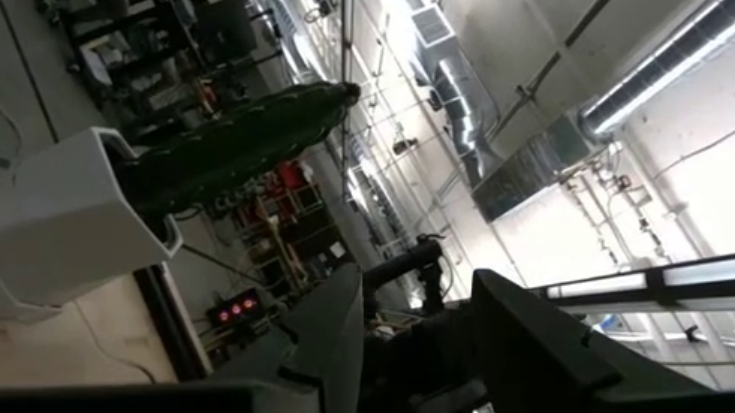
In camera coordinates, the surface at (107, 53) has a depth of 4.489 meters.
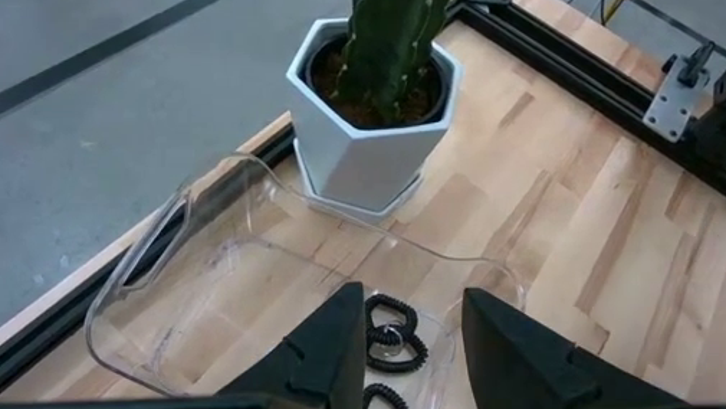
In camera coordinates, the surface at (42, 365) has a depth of 0.347 meters.
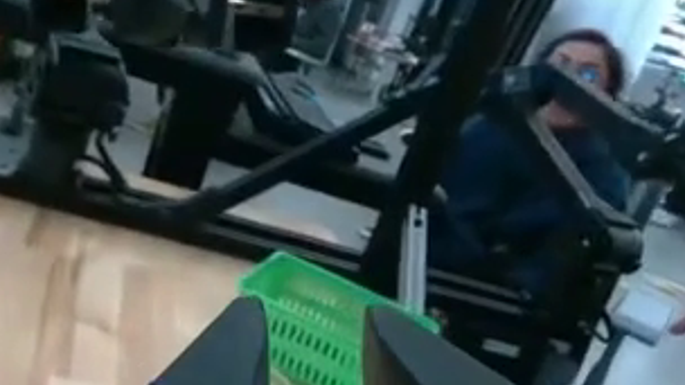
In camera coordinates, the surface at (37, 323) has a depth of 0.497 meters.
